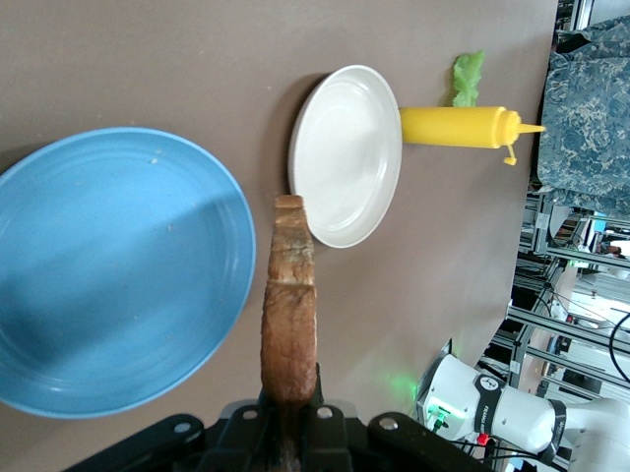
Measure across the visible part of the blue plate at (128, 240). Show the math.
Actual span ≈ 20.2 cm
Opposite edges: (127, 128), (127, 408)
Apparent span = 408 − 128 = 280 px
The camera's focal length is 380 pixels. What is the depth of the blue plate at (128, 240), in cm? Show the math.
Distance = focal length × actual span ÷ apparent span = 380 × 20.2 ÷ 280 = 27.4 cm
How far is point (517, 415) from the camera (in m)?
0.812
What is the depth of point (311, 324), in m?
0.126
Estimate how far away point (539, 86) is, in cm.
114.9
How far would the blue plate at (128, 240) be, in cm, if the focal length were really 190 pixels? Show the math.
Distance = focal length × actual span ÷ apparent span = 190 × 20.2 ÷ 280 = 13.7 cm
